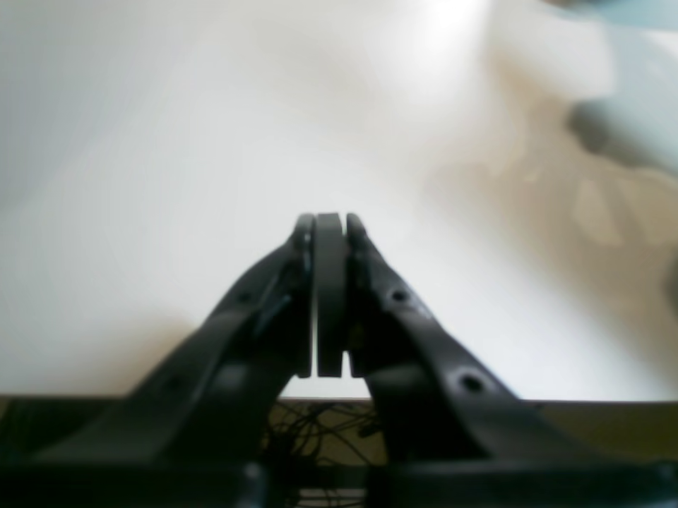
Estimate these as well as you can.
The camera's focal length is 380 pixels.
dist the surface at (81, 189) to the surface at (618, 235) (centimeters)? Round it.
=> about 30 cm
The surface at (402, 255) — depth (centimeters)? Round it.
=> about 20 cm
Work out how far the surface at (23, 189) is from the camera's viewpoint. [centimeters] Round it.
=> about 21 cm
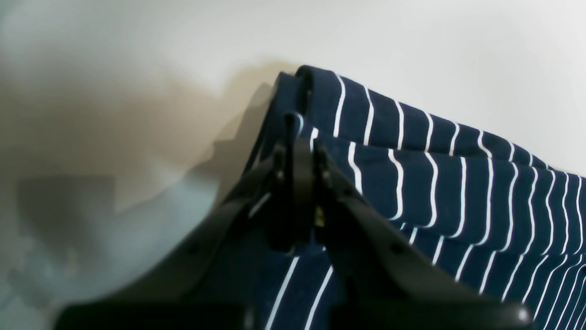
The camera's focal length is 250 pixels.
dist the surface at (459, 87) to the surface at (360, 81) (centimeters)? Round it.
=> about 8 cm
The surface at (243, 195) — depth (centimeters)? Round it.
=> about 8 cm
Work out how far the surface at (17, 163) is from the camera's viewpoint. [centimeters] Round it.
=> about 14 cm
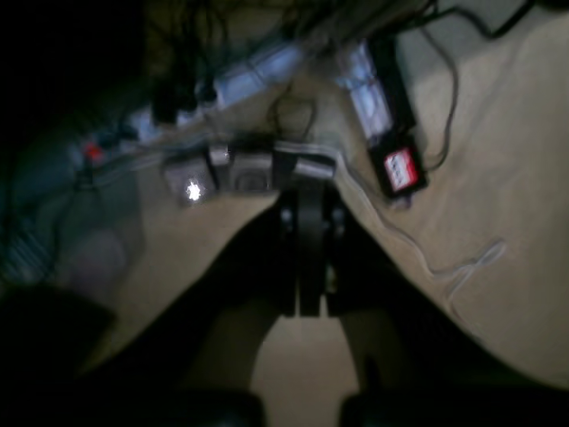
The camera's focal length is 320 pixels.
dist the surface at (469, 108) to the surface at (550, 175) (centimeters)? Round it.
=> about 9 cm
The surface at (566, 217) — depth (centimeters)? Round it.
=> about 25 cm
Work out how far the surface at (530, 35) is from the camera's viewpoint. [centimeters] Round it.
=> about 21 cm
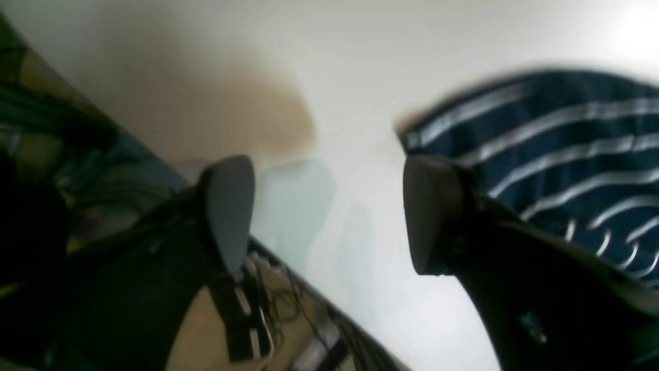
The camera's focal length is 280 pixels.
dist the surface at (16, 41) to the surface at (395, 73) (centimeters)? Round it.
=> about 19 cm
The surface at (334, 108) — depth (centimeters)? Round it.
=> about 16 cm
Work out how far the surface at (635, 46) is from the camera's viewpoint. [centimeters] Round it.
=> about 21 cm
